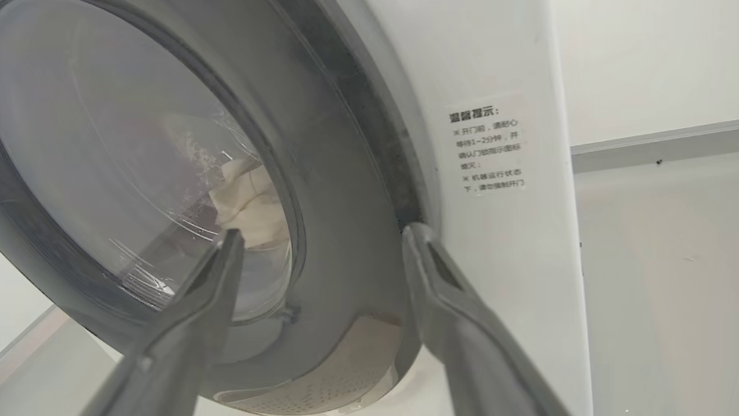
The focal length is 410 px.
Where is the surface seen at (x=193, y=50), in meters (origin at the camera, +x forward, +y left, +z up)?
(0.175, 0.081, 0.073)

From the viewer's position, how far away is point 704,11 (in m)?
0.65

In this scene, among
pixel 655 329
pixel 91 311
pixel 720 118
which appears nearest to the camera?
pixel 91 311

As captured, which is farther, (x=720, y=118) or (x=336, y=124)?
(x=720, y=118)

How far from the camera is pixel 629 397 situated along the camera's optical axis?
53.7 centimetres

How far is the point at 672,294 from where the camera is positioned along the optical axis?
634 millimetres

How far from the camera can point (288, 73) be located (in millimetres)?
161

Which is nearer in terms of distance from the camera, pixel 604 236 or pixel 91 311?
pixel 91 311

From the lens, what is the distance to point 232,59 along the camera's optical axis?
165 mm

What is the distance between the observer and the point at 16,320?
100.8 cm

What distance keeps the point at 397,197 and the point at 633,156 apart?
0.87 m

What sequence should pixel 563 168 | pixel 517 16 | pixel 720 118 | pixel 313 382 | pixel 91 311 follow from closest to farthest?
1. pixel 517 16
2. pixel 563 168
3. pixel 313 382
4. pixel 91 311
5. pixel 720 118

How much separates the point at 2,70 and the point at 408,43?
1.031 feet

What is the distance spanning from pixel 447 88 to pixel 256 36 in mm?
89

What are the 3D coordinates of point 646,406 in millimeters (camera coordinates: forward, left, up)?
(524, -331, -238)

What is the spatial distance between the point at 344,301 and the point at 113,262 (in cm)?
30.1

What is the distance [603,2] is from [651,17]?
0.08 m

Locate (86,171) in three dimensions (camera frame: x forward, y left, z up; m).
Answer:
(0.362, 0.273, 0.035)

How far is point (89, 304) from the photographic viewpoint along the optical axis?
1.321 ft

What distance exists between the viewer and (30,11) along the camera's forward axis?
0.746ft

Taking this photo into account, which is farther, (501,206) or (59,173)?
(59,173)

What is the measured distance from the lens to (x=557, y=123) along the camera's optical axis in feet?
0.62

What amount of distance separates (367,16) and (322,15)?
0.120 ft
